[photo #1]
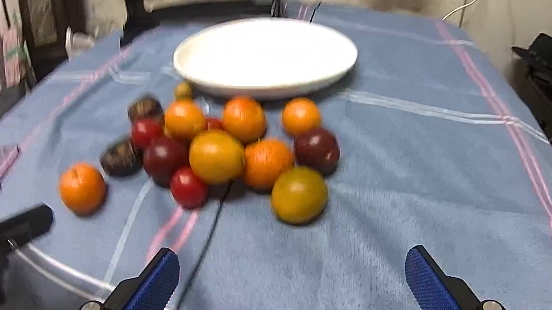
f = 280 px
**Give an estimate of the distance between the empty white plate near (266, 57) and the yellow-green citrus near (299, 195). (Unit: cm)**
28.7cm

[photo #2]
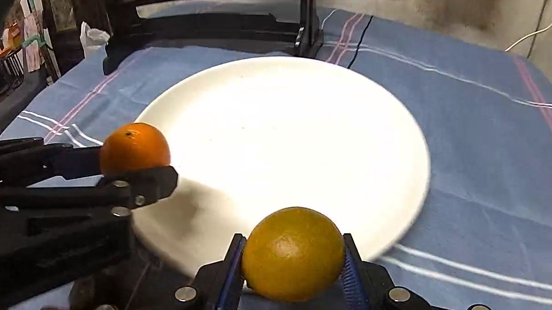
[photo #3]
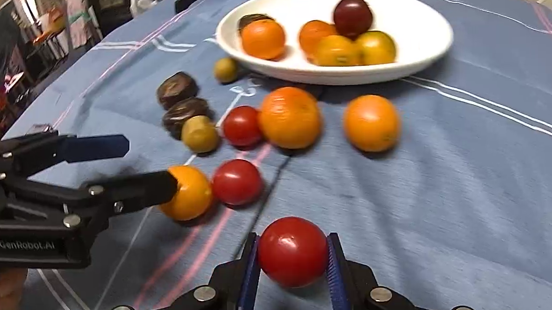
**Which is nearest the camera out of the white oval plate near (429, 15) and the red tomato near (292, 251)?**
the red tomato

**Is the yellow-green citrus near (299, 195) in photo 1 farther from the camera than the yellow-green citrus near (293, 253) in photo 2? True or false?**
true

